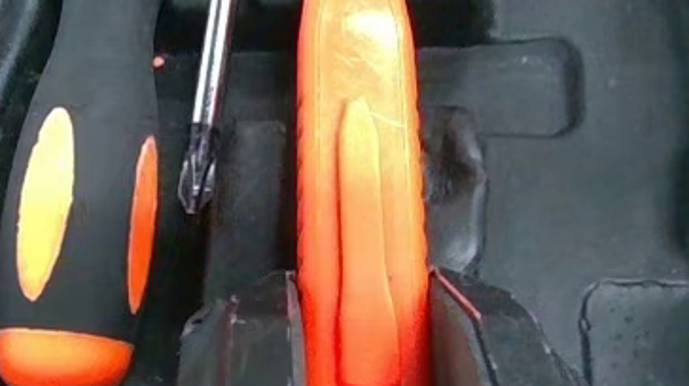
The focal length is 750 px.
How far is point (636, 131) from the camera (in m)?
0.119
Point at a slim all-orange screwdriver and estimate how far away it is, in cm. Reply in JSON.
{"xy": [358, 163], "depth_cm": 9.6}
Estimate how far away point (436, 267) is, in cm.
9.7
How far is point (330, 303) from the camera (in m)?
0.091
